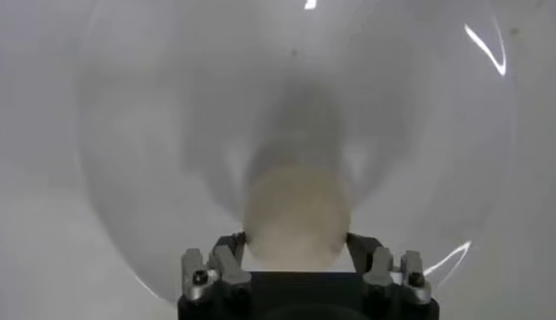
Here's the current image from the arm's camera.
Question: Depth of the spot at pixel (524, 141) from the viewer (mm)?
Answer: 286

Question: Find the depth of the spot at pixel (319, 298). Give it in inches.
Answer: 5.8

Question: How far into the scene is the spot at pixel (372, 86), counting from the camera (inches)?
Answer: 10.0

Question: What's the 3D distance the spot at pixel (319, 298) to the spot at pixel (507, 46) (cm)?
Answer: 27.2

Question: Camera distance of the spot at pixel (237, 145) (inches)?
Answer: 9.4

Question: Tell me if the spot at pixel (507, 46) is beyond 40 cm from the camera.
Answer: No.

